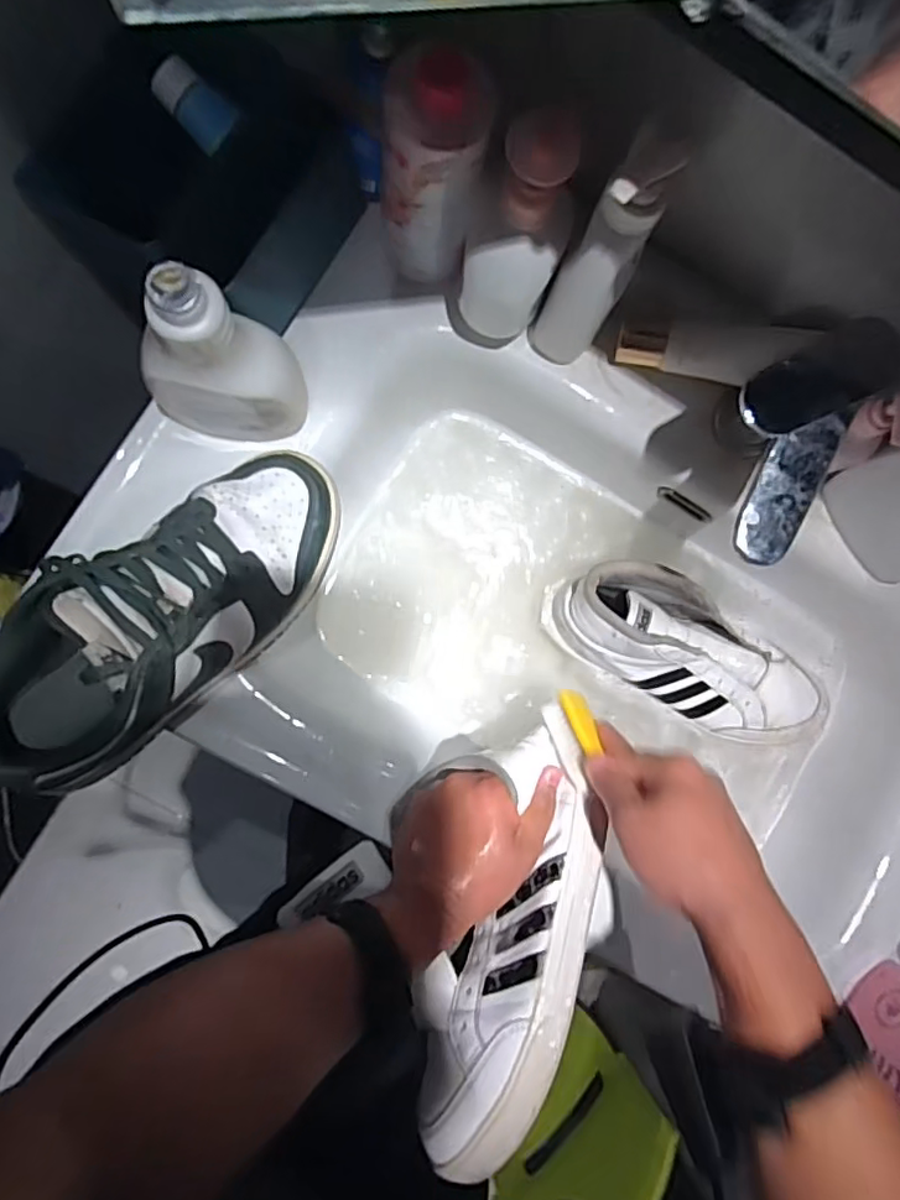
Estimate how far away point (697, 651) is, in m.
0.582
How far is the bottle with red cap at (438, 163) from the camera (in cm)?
47.6
